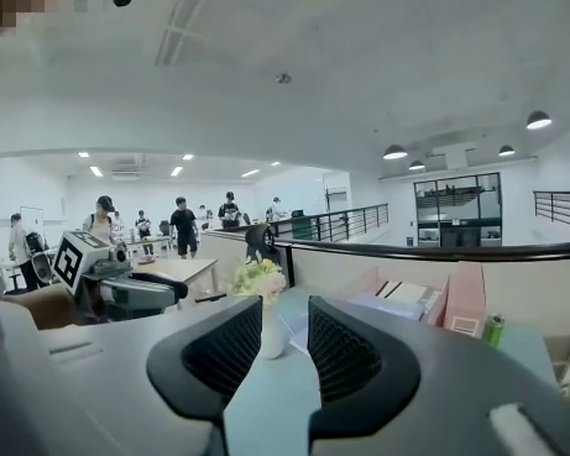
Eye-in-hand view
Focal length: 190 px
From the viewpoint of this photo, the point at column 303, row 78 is 2.57 m away.
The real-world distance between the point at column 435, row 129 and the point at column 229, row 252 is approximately 6.04 m.
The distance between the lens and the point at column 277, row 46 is 1.87 m.
